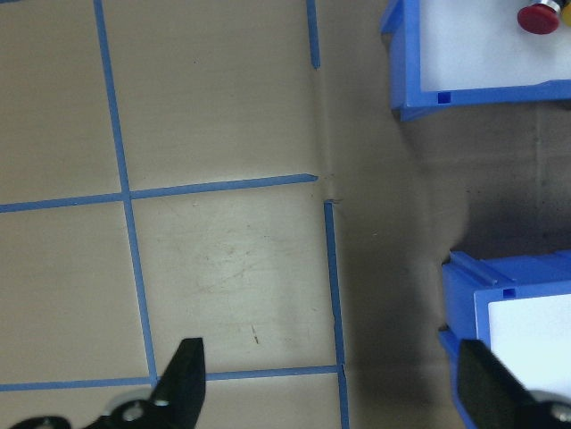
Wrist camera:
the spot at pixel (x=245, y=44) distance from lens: 47 cm
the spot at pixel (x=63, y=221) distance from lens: 51 cm
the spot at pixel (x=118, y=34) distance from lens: 48 cm
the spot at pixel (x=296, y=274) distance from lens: 50 cm
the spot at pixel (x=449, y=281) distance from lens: 46 cm
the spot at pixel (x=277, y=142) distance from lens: 48 cm
